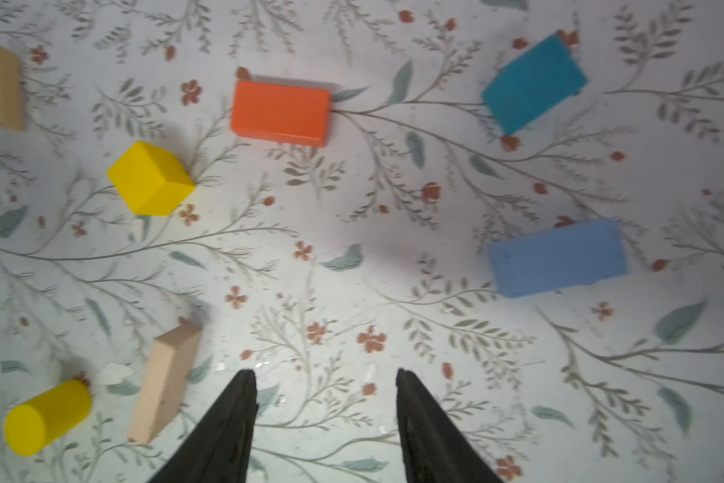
[request] An arrow drawn on the photo from the light blue block at (571, 255) to the orange brick at (277, 113) points which way horizontally, left or right? Answer in JSON.
[reply] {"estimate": "left"}
[request] If someone said the camera shows the bare tan wooden block at (173, 350) on the gripper's left, would you disagree or agree? Answer in JSON.
[reply] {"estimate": "agree"}
[request] Is the horizontal gap from the light blue block at (571, 255) to the right edge bigger than half the image width? Answer in JSON.
[reply] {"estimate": "no"}
[request] A person faces the camera. To push the orange brick at (277, 113) toward the yellow cylinder at (38, 422), which way should they slide it, their right or left? Answer in JSON.
[reply] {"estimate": "right"}
[request] If this photo were printed on thin paper and held up to a light, would the yellow cylinder at (38, 422) look to the left or right of the bare tan wooden block at (173, 350) when seen from the back? Answer in JSON.
[reply] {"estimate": "right"}
